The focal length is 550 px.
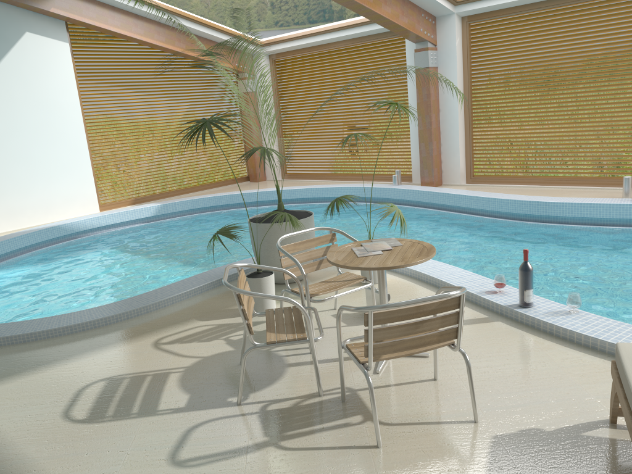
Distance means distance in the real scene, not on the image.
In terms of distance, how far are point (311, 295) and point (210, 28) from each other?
958cm

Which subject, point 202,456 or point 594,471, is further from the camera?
point 202,456

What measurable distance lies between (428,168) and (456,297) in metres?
7.90

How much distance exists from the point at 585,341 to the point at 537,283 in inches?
80.4

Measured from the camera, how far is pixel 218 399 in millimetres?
3309

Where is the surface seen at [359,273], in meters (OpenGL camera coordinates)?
(0.44, -0.37, -5.54)

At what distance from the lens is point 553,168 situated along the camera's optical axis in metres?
9.55

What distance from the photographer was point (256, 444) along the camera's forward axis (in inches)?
111

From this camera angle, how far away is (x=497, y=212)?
853 centimetres

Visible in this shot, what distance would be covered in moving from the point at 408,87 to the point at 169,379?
839 centimetres

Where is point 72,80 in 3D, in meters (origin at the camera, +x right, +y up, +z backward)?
(-4.63, 2.98, -10.41)

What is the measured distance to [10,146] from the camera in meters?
9.70

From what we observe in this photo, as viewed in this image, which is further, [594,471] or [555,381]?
[555,381]

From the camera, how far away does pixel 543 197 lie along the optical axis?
809 cm

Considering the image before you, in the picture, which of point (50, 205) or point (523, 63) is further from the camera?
point (50, 205)

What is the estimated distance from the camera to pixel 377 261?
3.33 m

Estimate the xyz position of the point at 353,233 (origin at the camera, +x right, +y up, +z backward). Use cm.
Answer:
(58, 5, -839)

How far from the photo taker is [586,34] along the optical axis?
8.76m

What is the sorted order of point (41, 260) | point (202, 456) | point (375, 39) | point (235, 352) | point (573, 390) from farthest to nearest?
point (375, 39) → point (41, 260) → point (235, 352) → point (573, 390) → point (202, 456)

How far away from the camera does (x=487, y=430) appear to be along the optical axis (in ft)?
9.06

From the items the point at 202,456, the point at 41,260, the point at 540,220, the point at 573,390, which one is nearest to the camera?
the point at 202,456

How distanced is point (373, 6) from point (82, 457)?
7.67m

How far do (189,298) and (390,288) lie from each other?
1920 millimetres
